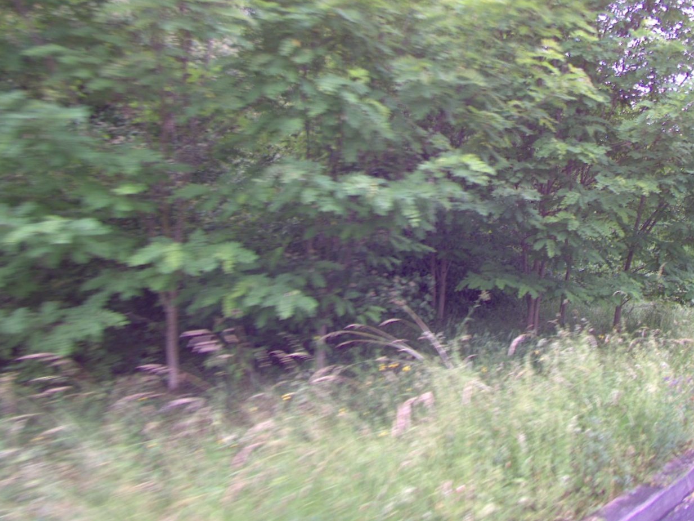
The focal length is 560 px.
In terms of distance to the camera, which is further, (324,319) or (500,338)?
(500,338)

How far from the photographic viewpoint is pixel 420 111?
316 centimetres

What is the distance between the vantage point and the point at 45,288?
4.10 m

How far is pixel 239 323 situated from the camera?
4.05m

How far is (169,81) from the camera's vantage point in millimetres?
3119

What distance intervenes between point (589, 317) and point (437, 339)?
3.58 meters

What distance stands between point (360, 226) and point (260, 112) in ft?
3.14

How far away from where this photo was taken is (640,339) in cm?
737

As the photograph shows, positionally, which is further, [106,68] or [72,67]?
[72,67]

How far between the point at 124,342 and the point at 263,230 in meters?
1.63

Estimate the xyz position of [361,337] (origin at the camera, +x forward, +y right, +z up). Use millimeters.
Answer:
(6792, 183, -902)

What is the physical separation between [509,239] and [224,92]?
4.73 meters

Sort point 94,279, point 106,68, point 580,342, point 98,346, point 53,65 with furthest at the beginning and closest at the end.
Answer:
point 580,342 → point 98,346 → point 94,279 → point 53,65 → point 106,68

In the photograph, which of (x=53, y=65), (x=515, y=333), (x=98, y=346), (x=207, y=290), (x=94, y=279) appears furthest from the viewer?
(x=515, y=333)

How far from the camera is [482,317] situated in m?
8.95

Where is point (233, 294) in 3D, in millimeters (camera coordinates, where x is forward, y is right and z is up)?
(3487, -686, -200)

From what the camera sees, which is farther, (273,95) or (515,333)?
(515,333)

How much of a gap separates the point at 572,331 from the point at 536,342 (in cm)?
160

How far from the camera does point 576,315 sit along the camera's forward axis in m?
8.80

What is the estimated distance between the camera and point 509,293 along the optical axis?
6089 mm

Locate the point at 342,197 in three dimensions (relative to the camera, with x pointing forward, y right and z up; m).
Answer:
(3.29, -0.02, 0.35)

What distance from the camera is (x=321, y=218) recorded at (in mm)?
3936

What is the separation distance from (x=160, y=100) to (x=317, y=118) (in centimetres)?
103
